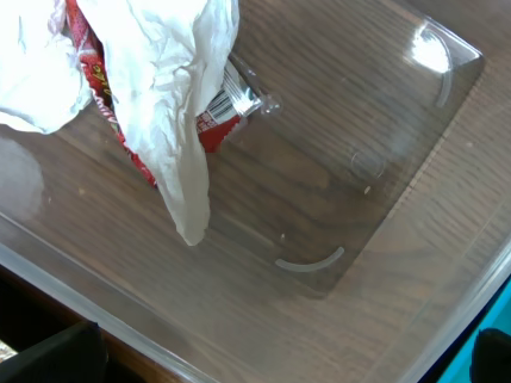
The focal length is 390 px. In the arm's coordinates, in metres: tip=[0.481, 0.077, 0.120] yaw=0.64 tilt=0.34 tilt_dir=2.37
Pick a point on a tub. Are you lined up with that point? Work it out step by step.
Tub: pixel (384, 170)
Going straight down, the gripper lands at: (300, 239)
Offset right in the picture: about 0.045 m
Offset up in the picture: about 0.040 m
Picture right, in the arm's axes = (cos(yaw), sin(yaw)) = (cos(0.64), sin(0.64)) = (0.802, 0.597)
Picture up, in the arm's axes = (-sin(yaw), cos(yaw)) = (-0.597, 0.802)
Move = offset right * picture right + offset up * picture up = 0.045 * (0.802, 0.597) + 0.040 * (-0.597, 0.802) = (0.012, 0.059) m
Target = tip + move = (0.481, 0.077) + (0.012, 0.059) = (0.493, 0.136) m
Distance to move = sqrt(0.012^2 + 0.059^2) = 0.060 m
Lined up (within 0.02 m)? 0.060 >= 0.02, so no
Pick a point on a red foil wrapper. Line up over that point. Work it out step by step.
Red foil wrapper: pixel (95, 65)
Going straight down, the gripper lands at: (300, 239)
Offset right in the picture: about -0.097 m
Offset up in the picture: about 0.088 m
Picture right, in the arm's axes = (cos(yaw), sin(yaw)) = (cos(0.64), sin(0.64)) = (0.802, 0.597)
Picture up, in the arm's axes = (-sin(yaw), cos(yaw)) = (-0.597, 0.802)
Move = offset right * picture right + offset up * picture up = -0.097 * (0.802, 0.597) + 0.088 * (-0.597, 0.802) = (-0.130, 0.013) m
Target = tip + move = (0.481, 0.077) + (-0.130, 0.013) = (0.351, 0.090) m
Distance to move = sqrt((-0.130)^2 + 0.013^2) = 0.131 m
Lined up before the move (within 0.02 m)? 0.131 >= 0.02, so no
